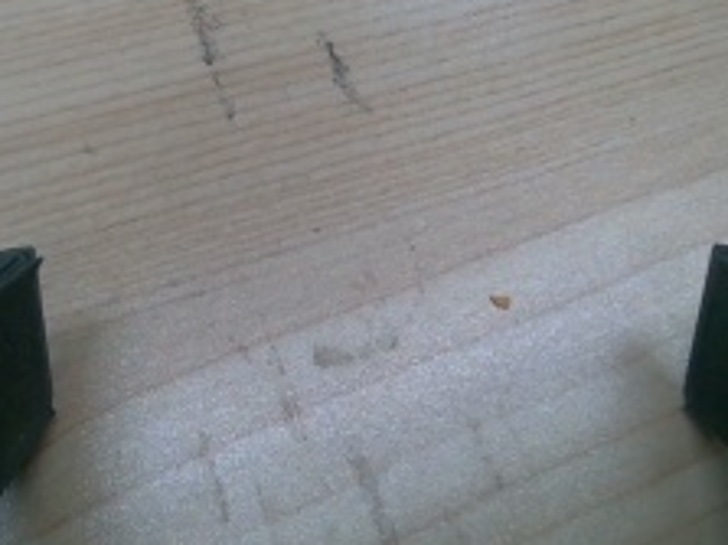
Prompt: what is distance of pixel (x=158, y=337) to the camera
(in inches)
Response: 4in

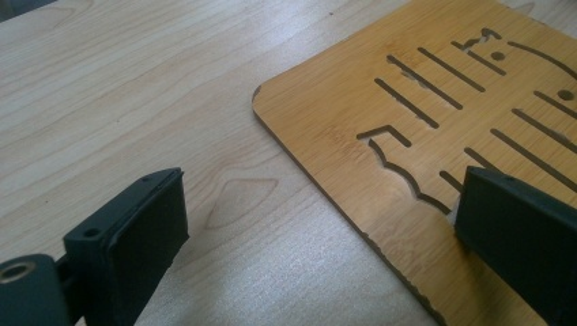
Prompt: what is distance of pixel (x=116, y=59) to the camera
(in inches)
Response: 6in

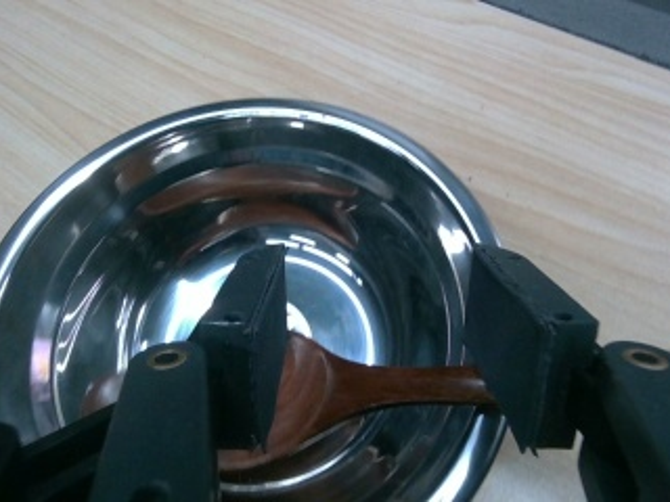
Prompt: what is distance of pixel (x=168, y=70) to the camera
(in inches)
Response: 9in

